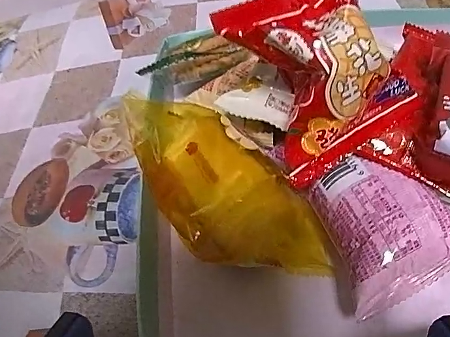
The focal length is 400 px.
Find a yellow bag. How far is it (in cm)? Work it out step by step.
Location: (230, 195)
Edges: (174, 229), (266, 155)
Span in the image = sqrt((266 - 174)^2 + (229 - 155)^2) = 118 px
Real span ≈ 5.0 cm
Distance = focal length * real span / span in the image = 400 * 5.0 / 118 = 16.9 cm
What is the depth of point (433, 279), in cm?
15.3
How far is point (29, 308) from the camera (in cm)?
17.8
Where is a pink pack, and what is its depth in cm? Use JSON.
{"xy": [386, 234], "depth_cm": 15.0}
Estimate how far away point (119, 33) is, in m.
0.317
